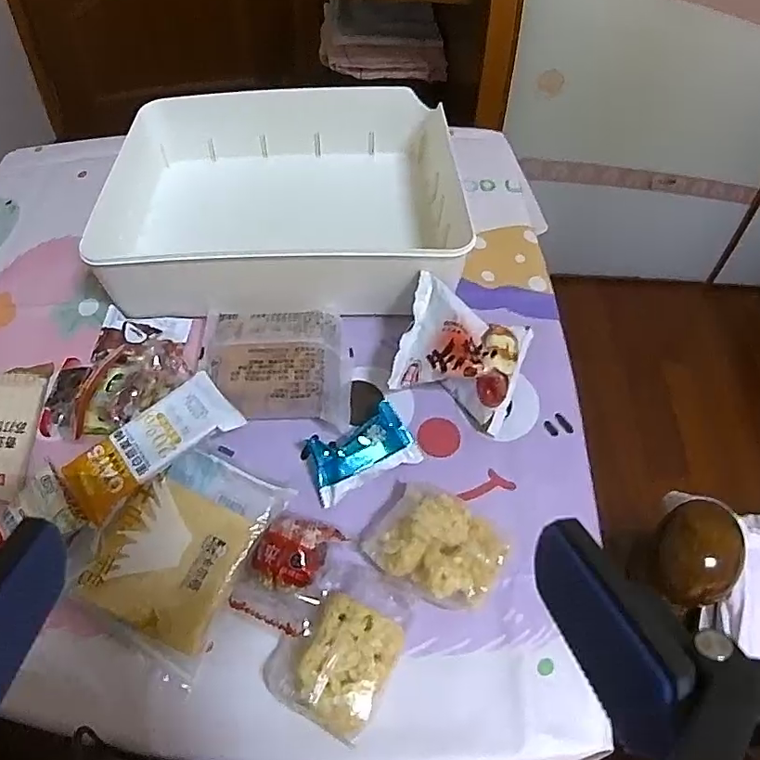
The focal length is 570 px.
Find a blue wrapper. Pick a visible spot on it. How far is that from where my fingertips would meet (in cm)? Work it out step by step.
Where the fingertips would meet: at (303, 513), depth ≈ 12.9 cm
Blue wrapper: at (358, 447), depth ≈ 38.8 cm
Forward = object depth - fingertip depth = 38.8 - 12.9 = 25.9 cm
Right of the fingertips ≈ 4.0 cm
Down from the fingertips ≈ 2.6 cm
Straight-line distance = sqrt(forward^2 + right^2 + down^2) = sqrt(25.9^2 + 4.0^2 + 2.6^2) = 26.3 cm
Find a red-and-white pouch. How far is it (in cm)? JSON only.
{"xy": [460, 350], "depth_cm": 39.0}
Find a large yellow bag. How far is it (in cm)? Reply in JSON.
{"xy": [159, 554], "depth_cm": 34.7}
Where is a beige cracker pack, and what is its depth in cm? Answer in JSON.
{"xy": [1, 429], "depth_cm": 42.9}
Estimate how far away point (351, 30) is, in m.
1.164
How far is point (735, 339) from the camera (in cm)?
121.3
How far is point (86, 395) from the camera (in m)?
0.402
